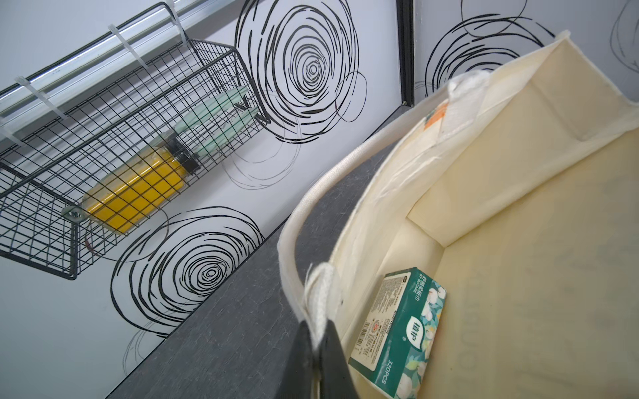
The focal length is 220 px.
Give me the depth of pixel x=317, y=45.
It's 48.6 cm away.
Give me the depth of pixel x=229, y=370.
It's 40.8 cm away.
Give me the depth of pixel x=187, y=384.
It's 41.8 cm away.
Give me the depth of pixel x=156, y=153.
It's 22.6 cm away.
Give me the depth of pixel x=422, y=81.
It's 67.9 cm away.
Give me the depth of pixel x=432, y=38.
It's 58.4 cm away.
